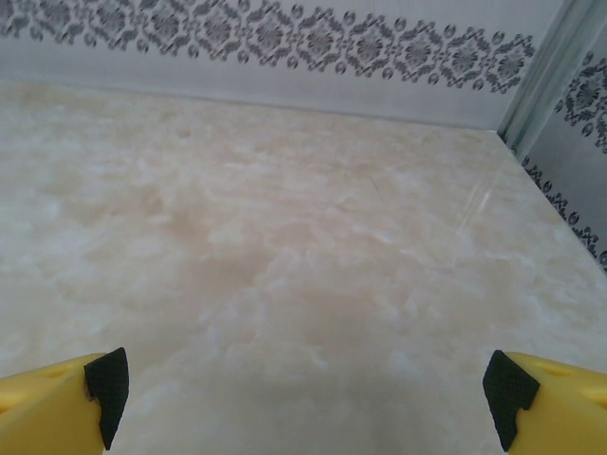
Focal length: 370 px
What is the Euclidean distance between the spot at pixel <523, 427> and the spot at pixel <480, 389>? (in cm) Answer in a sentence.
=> In the real scene, the spot at pixel <523, 427> and the spot at pixel <480, 389> are separated by 15.5 centimeters, point to point.
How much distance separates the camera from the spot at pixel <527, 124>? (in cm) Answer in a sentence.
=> The distance from the camera to the spot at pixel <527, 124> is 48.2 centimeters.
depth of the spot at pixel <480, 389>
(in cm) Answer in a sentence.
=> The distance between the lens and the spot at pixel <480, 389> is 21.5 centimeters.
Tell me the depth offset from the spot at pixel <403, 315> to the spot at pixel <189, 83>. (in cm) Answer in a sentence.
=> Along the optical axis, the spot at pixel <189, 83> lies beyond the spot at pixel <403, 315> by 21.9 centimeters.
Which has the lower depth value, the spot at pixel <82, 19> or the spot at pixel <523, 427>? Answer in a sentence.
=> Of the spot at pixel <523, 427> and the spot at pixel <82, 19>, the one nearer the lens is the spot at pixel <523, 427>.
